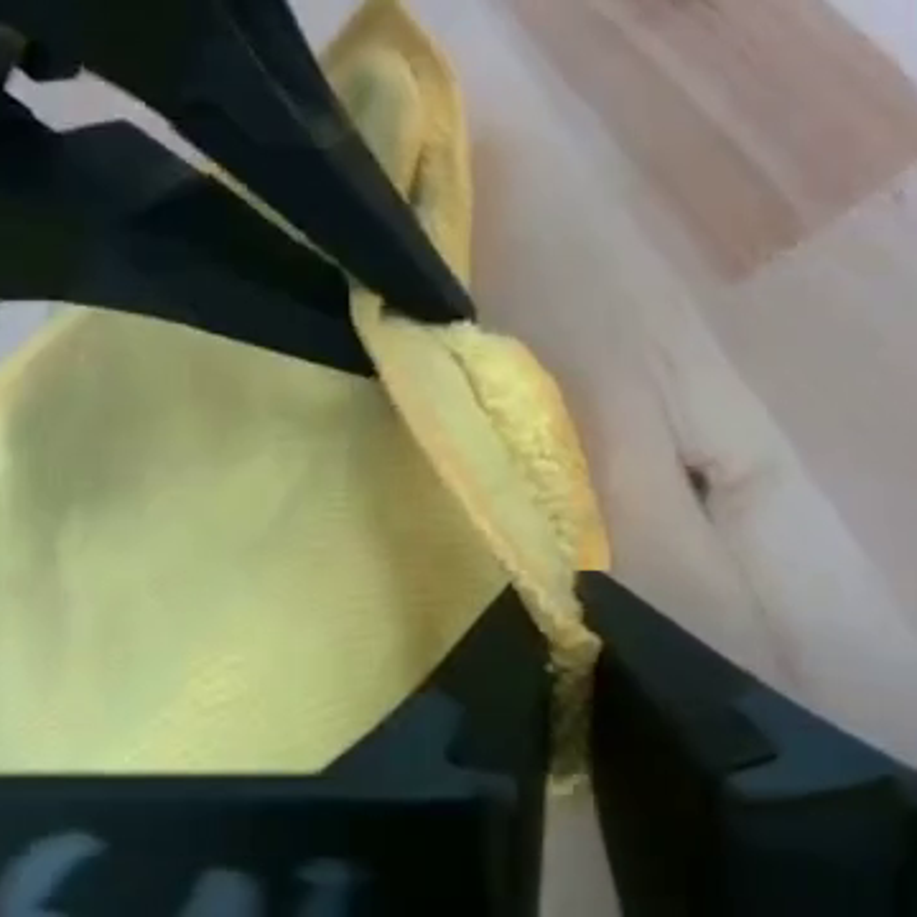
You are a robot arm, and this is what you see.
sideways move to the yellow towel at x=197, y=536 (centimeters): left by 6
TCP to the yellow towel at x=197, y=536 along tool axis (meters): 0.04
